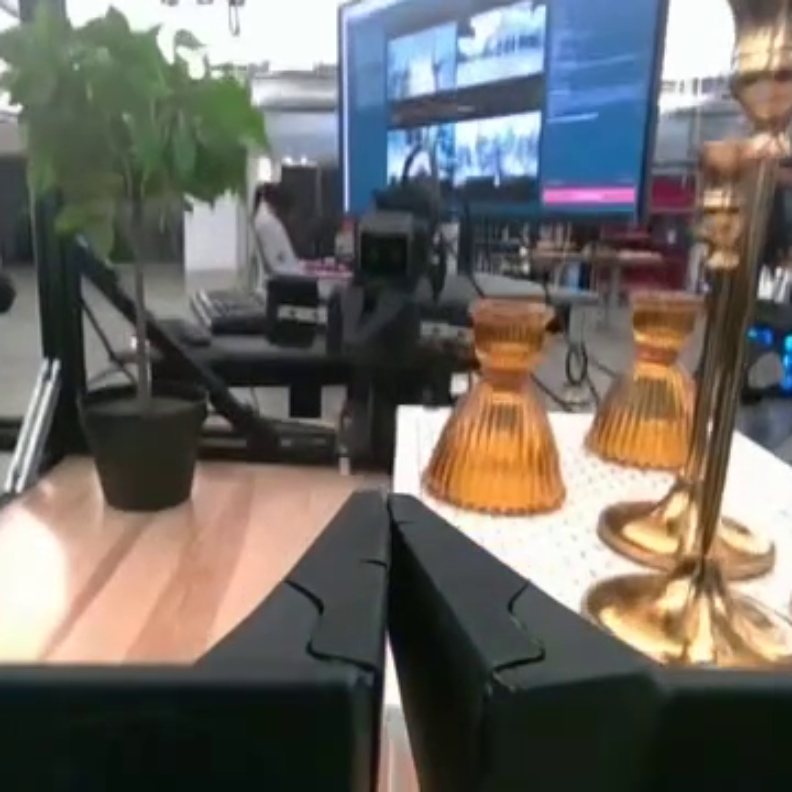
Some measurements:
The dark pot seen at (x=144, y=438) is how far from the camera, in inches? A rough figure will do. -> Roughly 24 in
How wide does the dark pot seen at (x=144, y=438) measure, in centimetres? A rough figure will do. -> Roughly 9 cm
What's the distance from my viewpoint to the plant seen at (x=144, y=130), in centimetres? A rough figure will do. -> Roughly 54 cm
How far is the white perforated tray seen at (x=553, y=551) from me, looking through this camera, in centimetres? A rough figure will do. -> Roughly 28 cm
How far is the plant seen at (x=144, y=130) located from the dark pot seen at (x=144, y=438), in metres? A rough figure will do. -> Roughly 0.25 m
